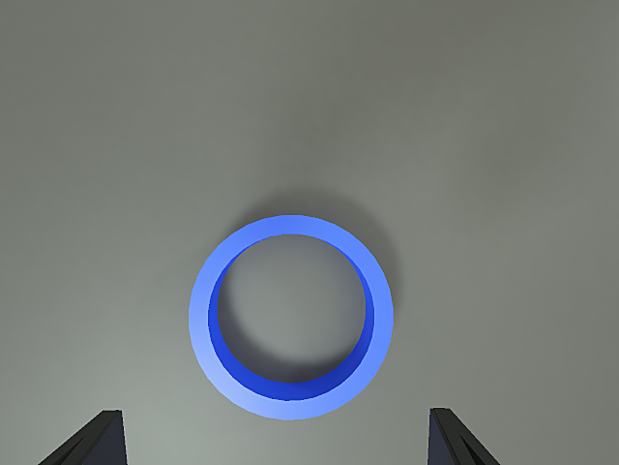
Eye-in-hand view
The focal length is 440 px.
Operator: Give me the range from the camera to point [563, 71].
a. 0.814 m b. 0.231 m c. 0.123 m d. 0.433 m
Robot: b
Operator: Range to point [17, 279]?
a. 0.220 m b. 0.056 m c. 0.111 m
Robot: a
Operator: Can you estimate how far point [106, 342] is from point [274, 36]?
a. 0.296 m b. 0.105 m c. 0.499 m d. 0.176 m
Robot: d
Operator: Give me the depth of point [274, 36].
a. 0.384 m b. 0.225 m
Robot: b
Operator: I'd like the distance from the camera to point [379, 438].
a. 0.320 m b. 0.227 m
Robot: b
Operator: the depth at point [55, 398]?
a. 1.052 m b. 0.481 m c. 0.220 m
Robot: c
